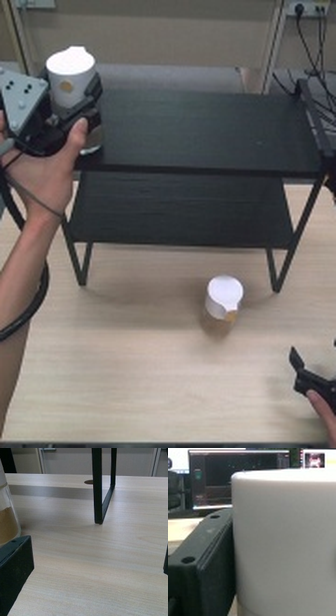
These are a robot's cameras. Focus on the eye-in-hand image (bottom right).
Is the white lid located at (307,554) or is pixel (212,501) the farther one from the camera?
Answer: Pixel (212,501).
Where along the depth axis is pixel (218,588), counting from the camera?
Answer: 0.081 m.
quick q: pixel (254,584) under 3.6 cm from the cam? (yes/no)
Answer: No.
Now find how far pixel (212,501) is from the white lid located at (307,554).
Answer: 1.884 m.
